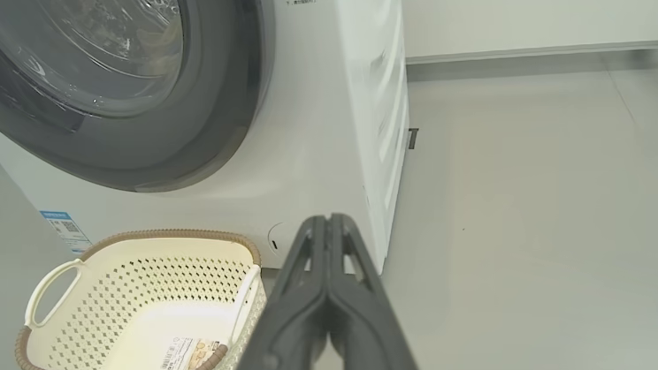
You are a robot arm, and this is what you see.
What distance is the point at (402,95) from the camera at? (in cm) Answer: ~80.6 cm
From the point at (73,256), how far is the point at (136,315)? (in cm) Answer: ~27.5 cm
distance camera the point at (513,73)
(in cm) Answer: ~111.3 cm
How far is the point at (136,315) from me, looking through this camera? (in cm) Answer: ~69.9 cm
